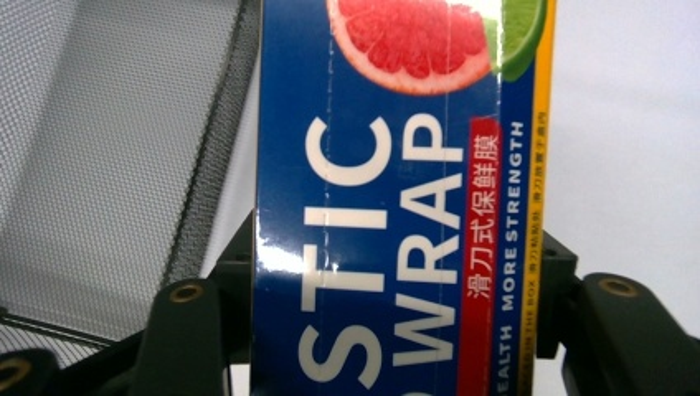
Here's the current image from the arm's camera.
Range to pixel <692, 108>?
Its depth is about 9.8 in.
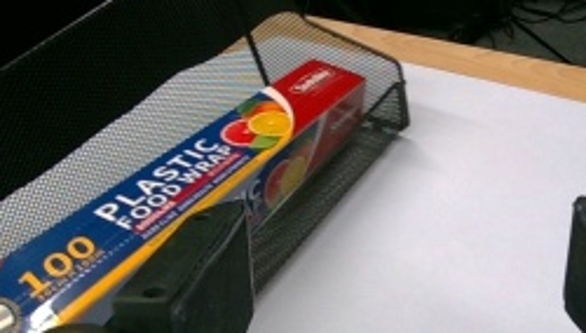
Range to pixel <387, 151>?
Its depth is about 16.9 in.
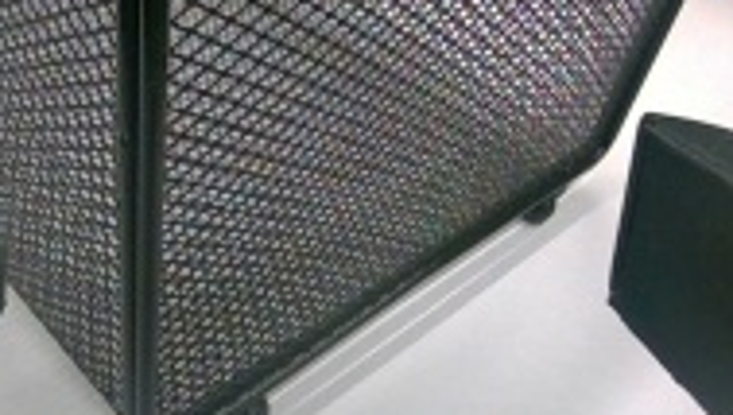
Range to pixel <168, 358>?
Its depth is about 5.6 in.
